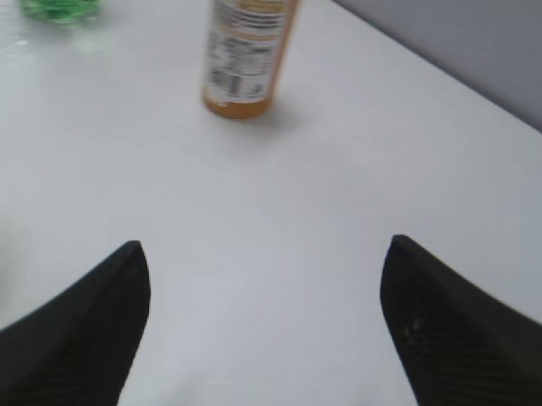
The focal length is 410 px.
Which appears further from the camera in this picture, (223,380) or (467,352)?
(223,380)

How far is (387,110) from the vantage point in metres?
0.342

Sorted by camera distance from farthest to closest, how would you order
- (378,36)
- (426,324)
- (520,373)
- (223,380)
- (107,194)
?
(378,36), (107,194), (223,380), (426,324), (520,373)

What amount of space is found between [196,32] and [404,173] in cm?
22.2

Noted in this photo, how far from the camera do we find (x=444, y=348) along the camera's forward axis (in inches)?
3.48

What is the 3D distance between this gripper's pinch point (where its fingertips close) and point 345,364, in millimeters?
106

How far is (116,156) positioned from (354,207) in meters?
0.157

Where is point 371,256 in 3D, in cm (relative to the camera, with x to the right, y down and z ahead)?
(5.8, 4.1, 24.5)

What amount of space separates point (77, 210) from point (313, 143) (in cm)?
16.2

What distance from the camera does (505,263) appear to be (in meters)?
0.255

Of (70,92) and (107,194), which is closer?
(107,194)

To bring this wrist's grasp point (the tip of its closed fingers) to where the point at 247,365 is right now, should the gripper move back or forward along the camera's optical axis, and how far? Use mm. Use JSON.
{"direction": "forward", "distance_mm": 74}

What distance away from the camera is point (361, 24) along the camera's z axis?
0.433m

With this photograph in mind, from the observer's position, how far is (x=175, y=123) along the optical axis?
0.295 m

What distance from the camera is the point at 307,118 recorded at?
1.050ft

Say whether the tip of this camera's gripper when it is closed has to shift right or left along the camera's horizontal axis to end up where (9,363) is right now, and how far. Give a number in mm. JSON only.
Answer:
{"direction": "left", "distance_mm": 39}

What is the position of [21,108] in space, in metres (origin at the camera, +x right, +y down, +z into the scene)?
(-0.170, -0.054, 0.284)

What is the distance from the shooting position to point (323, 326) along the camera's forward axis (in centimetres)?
21.2

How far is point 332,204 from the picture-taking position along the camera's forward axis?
10.52 inches

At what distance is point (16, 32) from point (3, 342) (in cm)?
35.2

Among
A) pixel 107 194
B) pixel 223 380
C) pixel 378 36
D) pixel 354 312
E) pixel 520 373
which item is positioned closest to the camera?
pixel 520 373

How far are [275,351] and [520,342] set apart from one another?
0.146 metres

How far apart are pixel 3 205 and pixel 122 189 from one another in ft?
0.204

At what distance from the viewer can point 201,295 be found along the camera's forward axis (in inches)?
8.42

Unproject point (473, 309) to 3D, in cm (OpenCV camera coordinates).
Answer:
(4.0, 2.4, 8.3)

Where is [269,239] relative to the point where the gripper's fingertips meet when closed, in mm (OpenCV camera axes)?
(-1, 5, 121)

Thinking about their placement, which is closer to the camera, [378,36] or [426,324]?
[426,324]
